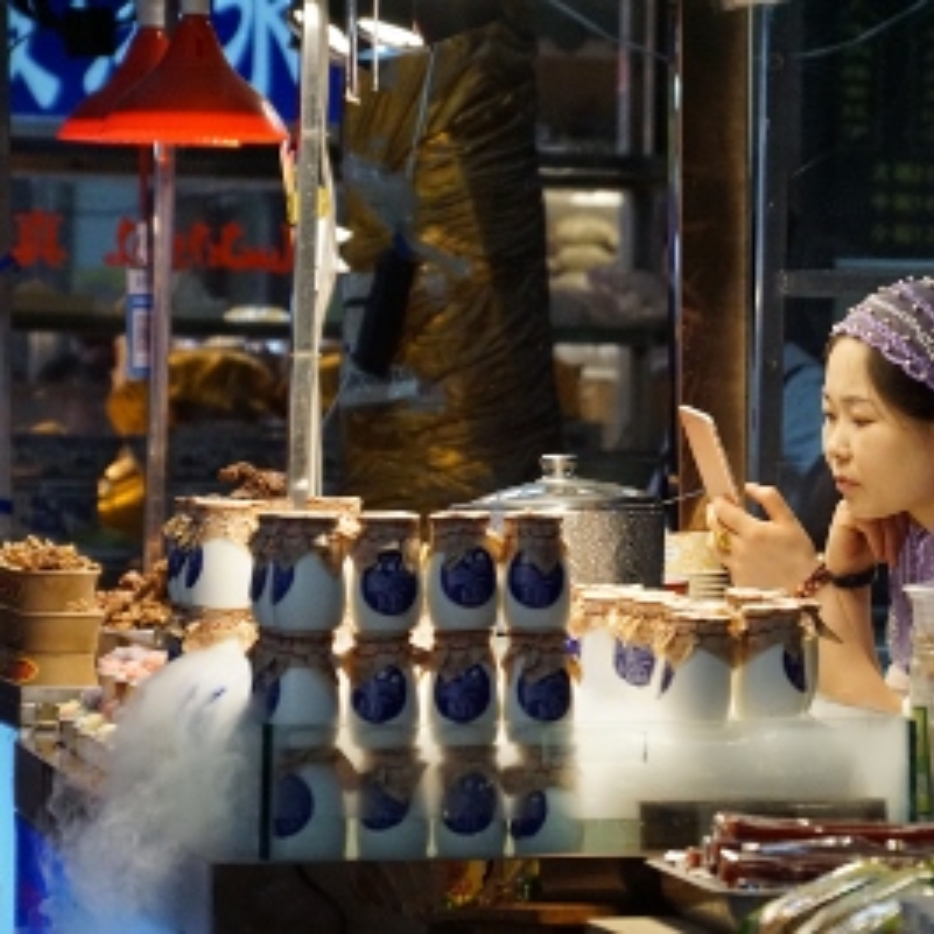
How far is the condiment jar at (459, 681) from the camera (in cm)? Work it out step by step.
Endpoints: (463, 631), (463, 745)
Real size: about 10.5 cm
Apparent size = 745 - 631 = 114 px
Focal length: about 6960 px
Distance from the camera = focal length * real size / apparent size = 6960 * 10.5 / 114 = 641.1 cm
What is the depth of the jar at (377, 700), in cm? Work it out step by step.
Endpoints: (380, 638), (384, 748)
Real size: about 10.2 cm
Apparent size = sqrt((384 - 380)^2 + (748 - 638)^2) = 110 px
Distance from the camera = focal length * real size / apparent size = 6960 * 10.2 / 110 = 645.4 cm
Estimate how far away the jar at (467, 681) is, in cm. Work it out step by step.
Endpoints: (463, 631), (463, 745)
Real size: about 10.5 cm
Apparent size = 745 - 631 = 114 px
Distance from the camera = focal length * real size / apparent size = 6960 * 10.5 / 114 = 641.1 cm
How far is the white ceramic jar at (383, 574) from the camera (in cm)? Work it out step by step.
Endpoints: (384, 511), (383, 637)
Real size: about 11.6 cm
Apparent size = sqrt((384 - 383)^2 + (637 - 511)^2) = 126 px
Distance from the camera = focal length * real size / apparent size = 6960 * 11.6 / 126 = 640.8 cm
